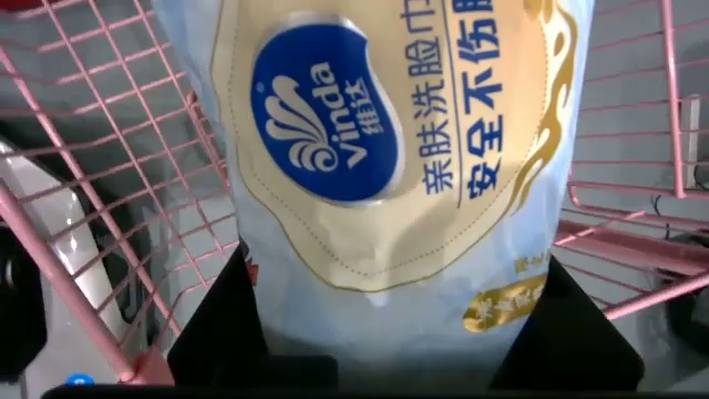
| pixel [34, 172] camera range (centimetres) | 60 |
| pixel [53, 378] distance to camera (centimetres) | 64 |
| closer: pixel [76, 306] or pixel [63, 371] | pixel [76, 306] |
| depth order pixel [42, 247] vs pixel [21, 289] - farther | pixel [21, 289] |
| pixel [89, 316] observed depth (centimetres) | 16 |
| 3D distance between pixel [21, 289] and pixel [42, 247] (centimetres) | 70 |
